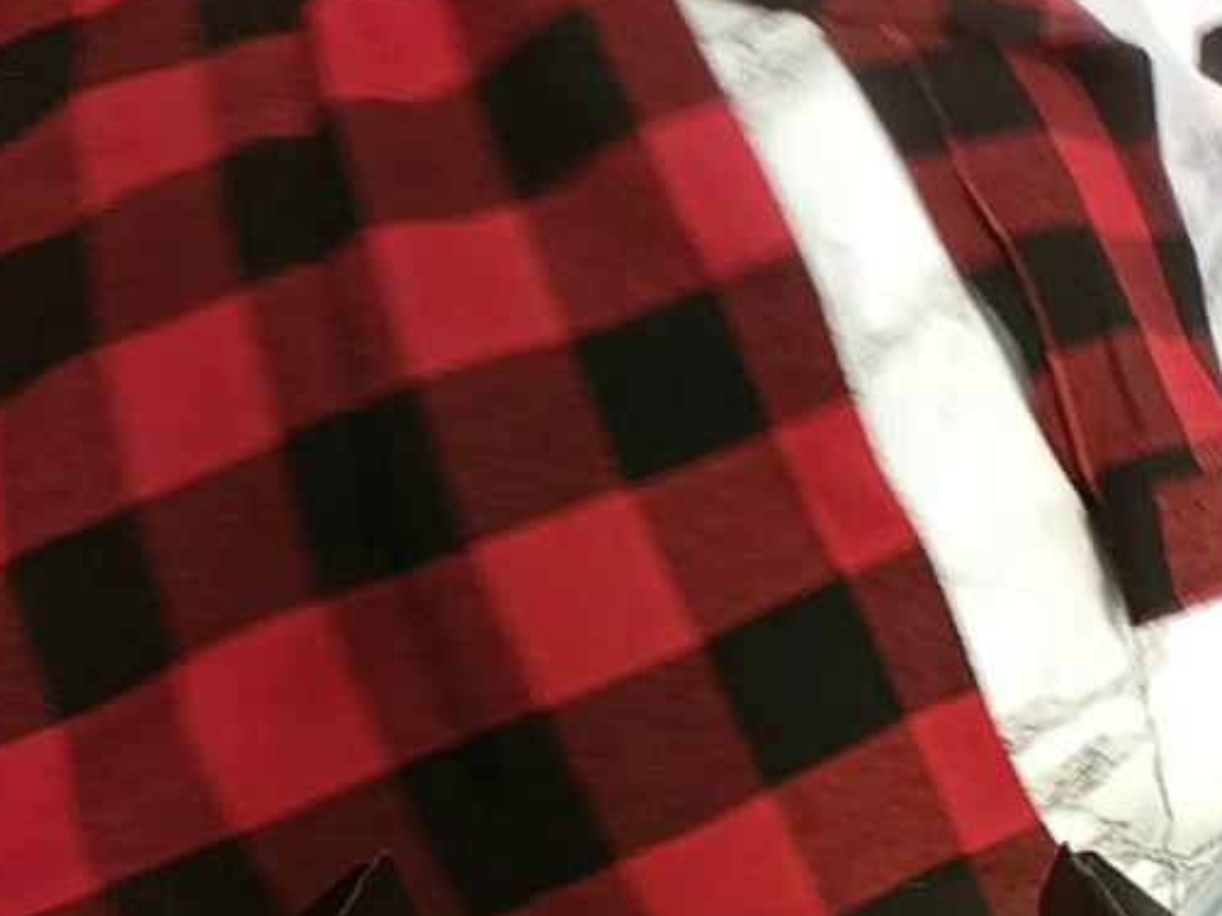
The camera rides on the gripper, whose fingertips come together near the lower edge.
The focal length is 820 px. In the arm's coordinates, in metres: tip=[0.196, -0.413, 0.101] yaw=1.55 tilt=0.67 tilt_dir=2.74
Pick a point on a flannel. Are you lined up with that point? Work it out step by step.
Flannel: pixel (409, 496)
Where the gripper would land if lowered straight down: (624, 793)
Error right in the image ~ -0.048 m
Error up in the image ~ 0.066 m
Image right, in the arm's axes = (cos(yaw), sin(yaw)) = (cos(1.55), sin(1.55)) = (0.021, 1.000)
Image up, in the arm's axes = (-sin(yaw), cos(yaw)) = (-1.000, 0.021)
Move = error right * image right + error up * image up = -0.048 * (0.021, 1.000) + 0.066 * (-1.000, 0.021) = (-0.067, -0.047) m
Goal = tip + move = (0.196, -0.413) + (-0.067, -0.047) = (0.129, -0.460) m
Distance to move = sqrt((-0.067)**2 + (-0.047)**2) = 0.082 m
Lined up (within 0.02 m)? 0.082 >= 0.02, so no
